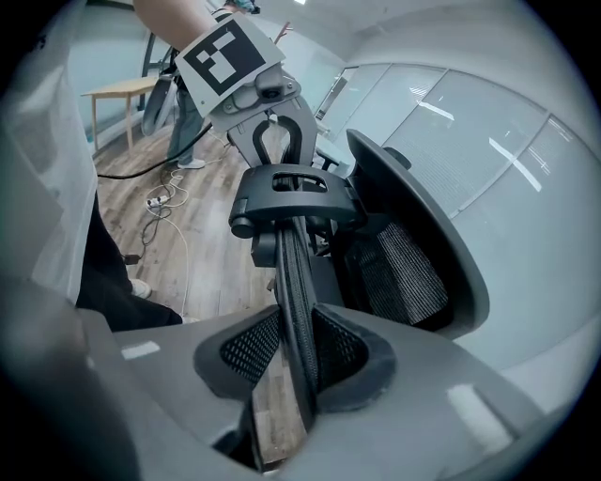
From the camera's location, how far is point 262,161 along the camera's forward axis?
0.162 metres

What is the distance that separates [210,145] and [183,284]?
2022 millimetres

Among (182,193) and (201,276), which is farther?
(182,193)

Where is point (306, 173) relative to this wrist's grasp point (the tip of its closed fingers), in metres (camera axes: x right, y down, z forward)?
(0.012, -0.121, 0.033)

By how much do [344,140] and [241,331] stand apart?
113.67 inches

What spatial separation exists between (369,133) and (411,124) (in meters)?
0.672

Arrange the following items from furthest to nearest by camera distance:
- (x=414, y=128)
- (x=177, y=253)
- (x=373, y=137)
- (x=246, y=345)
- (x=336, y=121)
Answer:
(x=336, y=121) → (x=373, y=137) → (x=414, y=128) → (x=177, y=253) → (x=246, y=345)

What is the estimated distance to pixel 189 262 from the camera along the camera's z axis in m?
0.892

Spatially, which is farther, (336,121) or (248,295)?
(336,121)

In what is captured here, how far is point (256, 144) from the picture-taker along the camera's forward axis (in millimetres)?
149

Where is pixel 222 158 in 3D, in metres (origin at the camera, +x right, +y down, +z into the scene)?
(-1.101, -1.121, 1.669)

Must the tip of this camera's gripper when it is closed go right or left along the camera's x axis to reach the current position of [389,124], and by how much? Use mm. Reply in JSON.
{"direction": "right", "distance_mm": 1150}

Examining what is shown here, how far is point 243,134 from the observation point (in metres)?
0.137

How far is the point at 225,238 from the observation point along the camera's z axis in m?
1.152

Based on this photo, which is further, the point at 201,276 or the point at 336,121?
the point at 336,121

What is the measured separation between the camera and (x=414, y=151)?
1098mm

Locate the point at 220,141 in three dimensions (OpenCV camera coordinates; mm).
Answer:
(-1318, -1587, 1857)

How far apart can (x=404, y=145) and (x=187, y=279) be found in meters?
2.388

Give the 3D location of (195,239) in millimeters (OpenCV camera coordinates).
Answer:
(-861, 1, 1004)

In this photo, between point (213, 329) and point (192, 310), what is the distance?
105.5cm

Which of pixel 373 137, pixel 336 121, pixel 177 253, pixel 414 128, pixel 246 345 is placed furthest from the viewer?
pixel 336 121

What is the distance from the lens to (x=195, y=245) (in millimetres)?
981

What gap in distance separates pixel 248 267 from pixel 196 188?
1009 millimetres

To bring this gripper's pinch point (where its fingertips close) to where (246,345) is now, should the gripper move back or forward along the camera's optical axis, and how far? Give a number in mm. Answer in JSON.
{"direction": "back", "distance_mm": 35}

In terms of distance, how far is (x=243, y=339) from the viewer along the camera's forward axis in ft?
0.228

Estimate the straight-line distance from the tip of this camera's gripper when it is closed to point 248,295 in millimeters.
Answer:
1054

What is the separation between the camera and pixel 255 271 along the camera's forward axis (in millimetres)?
1140
